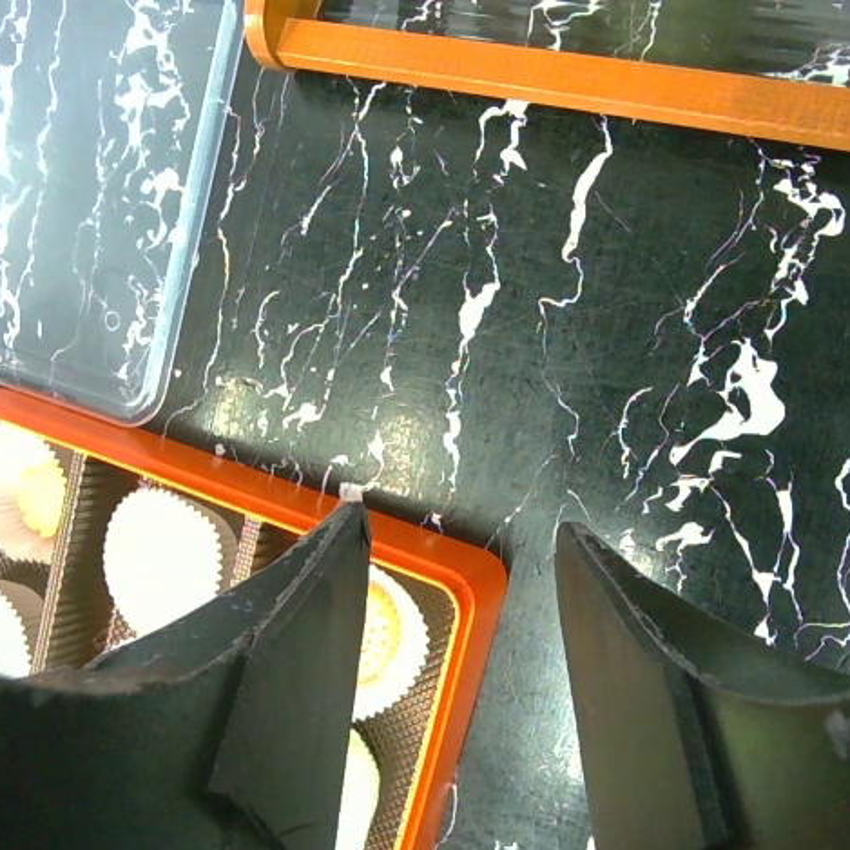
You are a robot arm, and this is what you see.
**What's the remaining forward stroke to the white paper liner seen at 171,548, in millimetres? Leave out the unit.**
100

**Do you need to move left to be aligned with the white paper liner seen at 171,548? (yes/no)**
yes

